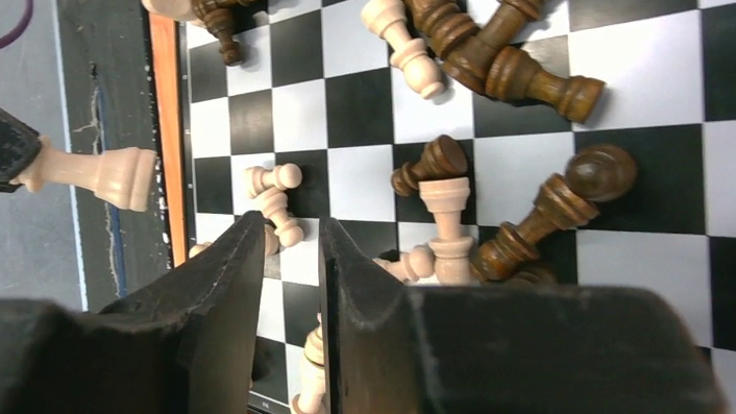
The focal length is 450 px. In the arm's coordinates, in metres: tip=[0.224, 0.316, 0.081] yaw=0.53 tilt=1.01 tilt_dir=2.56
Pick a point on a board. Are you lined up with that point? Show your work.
Board: at (644, 26)
Spot straight below the gripper: (363, 209)
Gap right in the image: about 0.097 m
Gap up in the image: about 0.060 m
Image right, in the arm's axes = (cos(yaw), sin(yaw)) = (cos(0.53), sin(0.53)) = (0.863, 0.506)
Image up, in the arm's axes = (-sin(yaw), cos(yaw)) = (-0.506, 0.863)
Move = gap right * image right + gap up * image up = 0.097 * (0.863, 0.506) + 0.060 * (-0.506, 0.863) = (0.053, 0.101) m
Goal = tip + move = (0.224, 0.316) + (0.053, 0.101) = (0.277, 0.417) m
Length of the move = sqrt(0.053^2 + 0.101^2) = 0.114 m
Lined up (within 0.02 m)? 0.114 >= 0.02, so no
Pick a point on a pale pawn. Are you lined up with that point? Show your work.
Pale pawn: at (384, 13)
Spot straight below the gripper: (363, 209)
Gap right in the image: about 0.018 m
Gap up in the image: about 0.076 m
Image right, in the arm's axes = (cos(yaw), sin(yaw)) = (cos(0.53), sin(0.53)) = (0.863, 0.506)
Image up, in the arm's axes = (-sin(yaw), cos(yaw)) = (-0.506, 0.863)
Move = gap right * image right + gap up * image up = 0.018 * (0.863, 0.506) + 0.076 * (-0.506, 0.863) = (-0.023, 0.075) m
Goal = tip + move = (0.224, 0.316) + (-0.023, 0.075) = (0.201, 0.391) m
Length of the move = sqrt((-0.023)^2 + 0.075^2) = 0.078 m
Lined up (within 0.02 m)? 0.078 >= 0.02, so no
